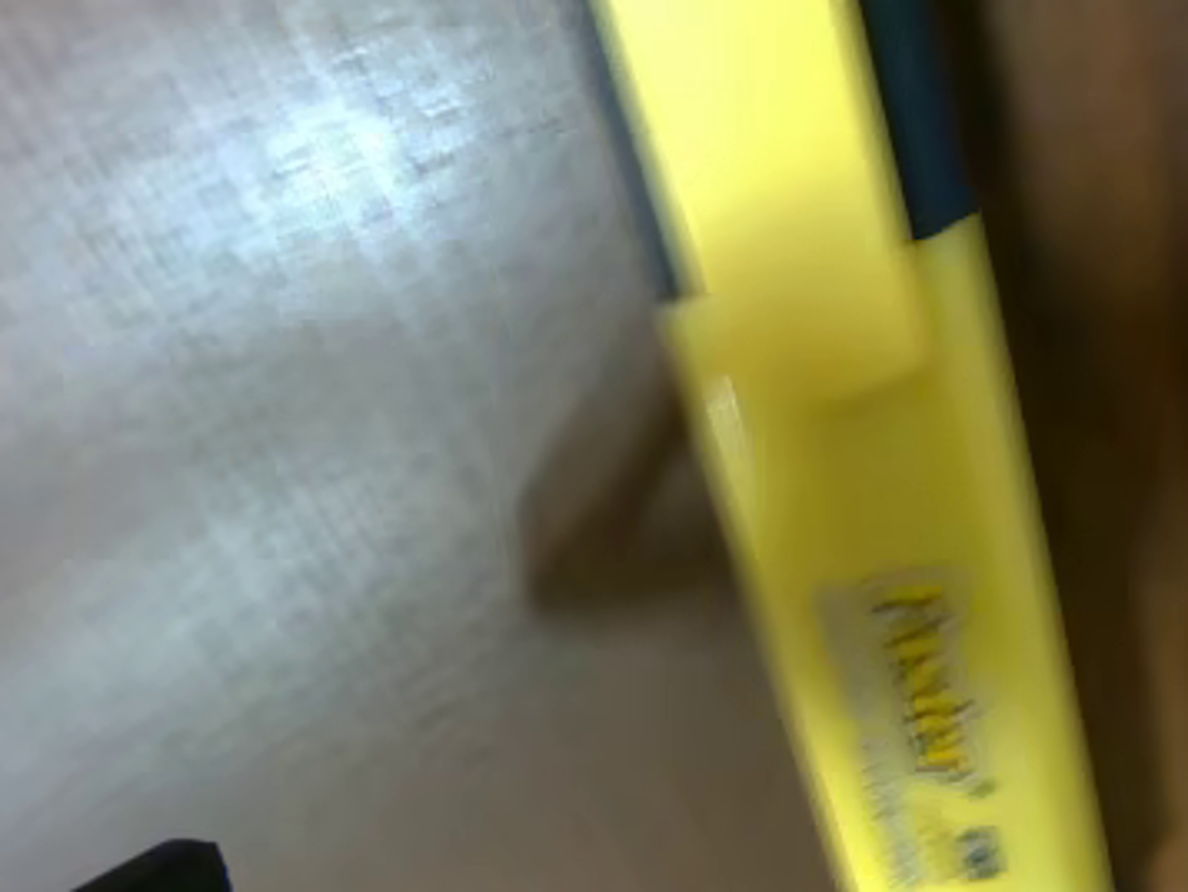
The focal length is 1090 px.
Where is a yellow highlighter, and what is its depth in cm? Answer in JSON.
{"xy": [763, 24], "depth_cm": 7.1}
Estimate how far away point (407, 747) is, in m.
0.129
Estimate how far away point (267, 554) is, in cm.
11.9
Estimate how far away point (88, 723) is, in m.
0.136
